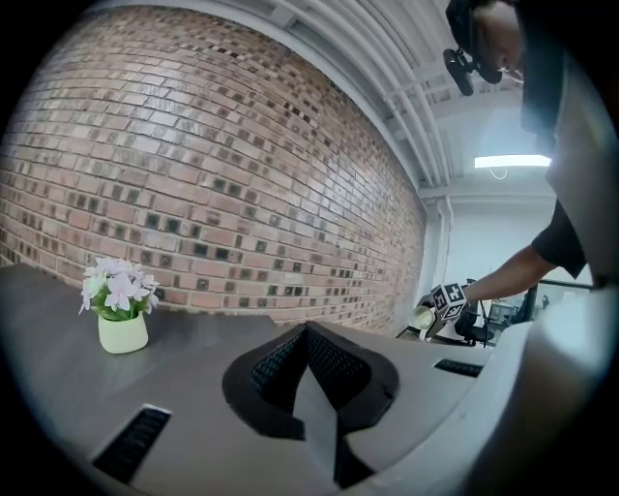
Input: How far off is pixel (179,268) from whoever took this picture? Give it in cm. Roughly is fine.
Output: Approximately 40 cm
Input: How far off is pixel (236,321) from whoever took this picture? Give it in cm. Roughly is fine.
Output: Approximately 49 cm
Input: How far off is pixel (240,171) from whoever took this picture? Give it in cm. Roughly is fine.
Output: Approximately 50 cm
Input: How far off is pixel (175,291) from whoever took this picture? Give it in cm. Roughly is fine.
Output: Approximately 40 cm
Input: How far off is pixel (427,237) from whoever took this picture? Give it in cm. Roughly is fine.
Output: Approximately 249 cm
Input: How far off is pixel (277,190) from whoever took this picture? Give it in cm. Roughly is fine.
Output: Approximately 61 cm
